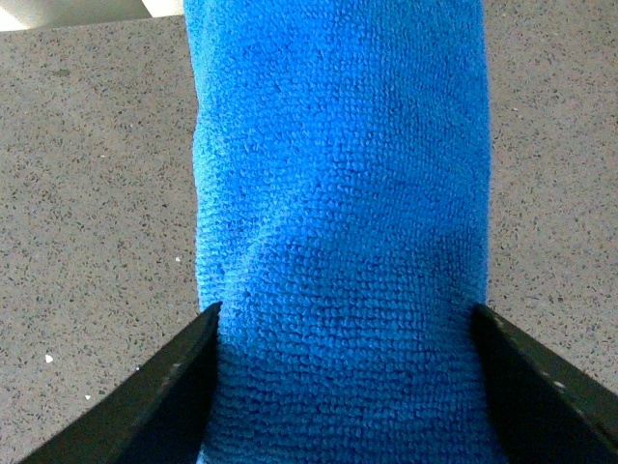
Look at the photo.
[request] Please state the horizontal and vertical adjustment that aligns the gripper's axis with the towel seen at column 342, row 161. Give it in centimetres.
[reply] I'd say 0.1 centimetres to the left and 3.9 centimetres up.
[request] how far do the fingers have to go forward to get to the towel
Give it in centimetres.
[reply] 1.0 centimetres in the pointing direction.
